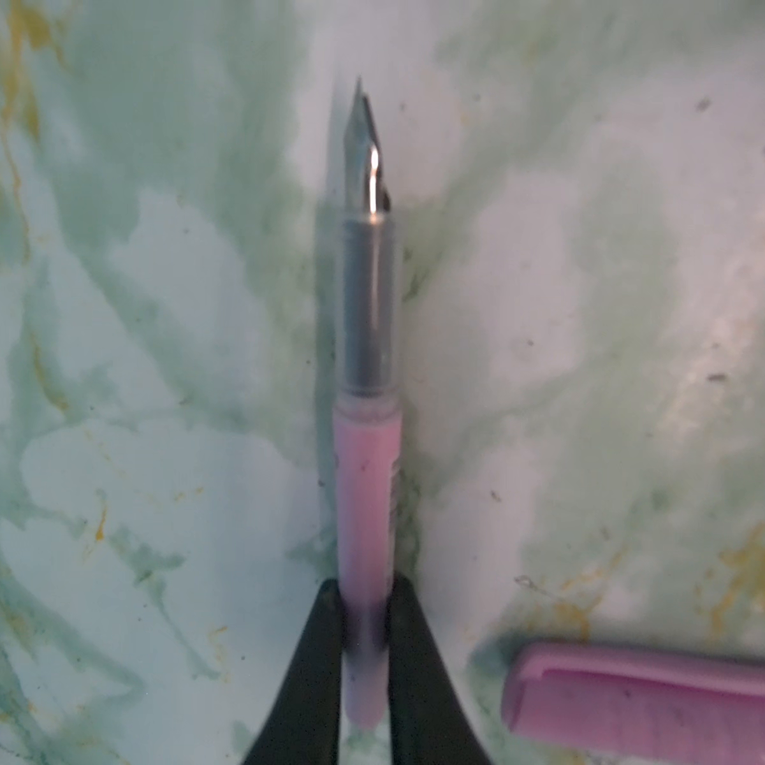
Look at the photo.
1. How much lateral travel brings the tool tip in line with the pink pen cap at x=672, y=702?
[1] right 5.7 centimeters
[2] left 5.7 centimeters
[1] right 5.7 centimeters
